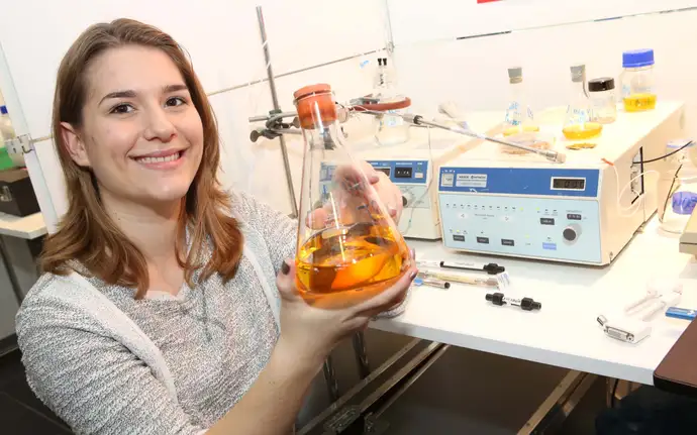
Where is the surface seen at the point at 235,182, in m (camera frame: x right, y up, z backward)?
(-0.30, 0.09, -1.60)

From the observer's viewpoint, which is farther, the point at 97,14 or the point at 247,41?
the point at 247,41

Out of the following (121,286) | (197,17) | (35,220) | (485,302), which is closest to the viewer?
(121,286)

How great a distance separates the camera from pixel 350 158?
2.92ft

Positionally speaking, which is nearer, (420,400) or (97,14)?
(97,14)

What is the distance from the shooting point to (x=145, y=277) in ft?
3.34

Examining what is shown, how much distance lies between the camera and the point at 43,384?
2.88 feet

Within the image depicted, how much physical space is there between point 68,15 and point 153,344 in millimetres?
732

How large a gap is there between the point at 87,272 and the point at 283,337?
0.36 m

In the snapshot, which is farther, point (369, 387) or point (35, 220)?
point (35, 220)

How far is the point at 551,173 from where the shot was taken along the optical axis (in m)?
1.19

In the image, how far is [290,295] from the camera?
0.86 m

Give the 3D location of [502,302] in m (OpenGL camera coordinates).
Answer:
(0.30, -0.16, -1.16)

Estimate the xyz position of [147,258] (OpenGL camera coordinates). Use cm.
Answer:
(-36, -7, -108)

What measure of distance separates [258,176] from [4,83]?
65 centimetres

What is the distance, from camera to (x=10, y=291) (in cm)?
316

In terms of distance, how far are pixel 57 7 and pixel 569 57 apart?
1.36m

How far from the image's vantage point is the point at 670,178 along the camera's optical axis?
1397mm

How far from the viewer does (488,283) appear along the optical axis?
49.1 inches

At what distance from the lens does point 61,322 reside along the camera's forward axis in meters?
0.88

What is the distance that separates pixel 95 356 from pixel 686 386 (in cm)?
81

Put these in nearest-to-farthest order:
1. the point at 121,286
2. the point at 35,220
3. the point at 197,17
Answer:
the point at 121,286
the point at 197,17
the point at 35,220

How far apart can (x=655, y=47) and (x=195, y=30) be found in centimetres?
121
